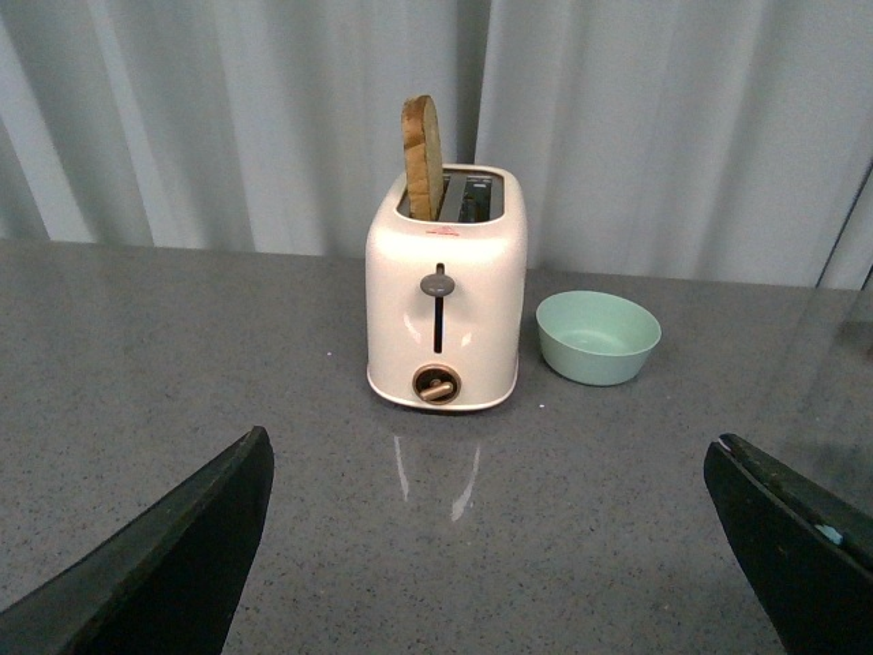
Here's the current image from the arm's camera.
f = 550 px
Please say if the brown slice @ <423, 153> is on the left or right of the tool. left
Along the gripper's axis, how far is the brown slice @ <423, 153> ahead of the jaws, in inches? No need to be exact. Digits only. 15
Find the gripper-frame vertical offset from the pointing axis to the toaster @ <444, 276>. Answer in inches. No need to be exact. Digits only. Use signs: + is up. -3
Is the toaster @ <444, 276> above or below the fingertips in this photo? above
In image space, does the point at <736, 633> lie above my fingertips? no
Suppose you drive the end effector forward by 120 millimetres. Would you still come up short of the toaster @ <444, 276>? yes
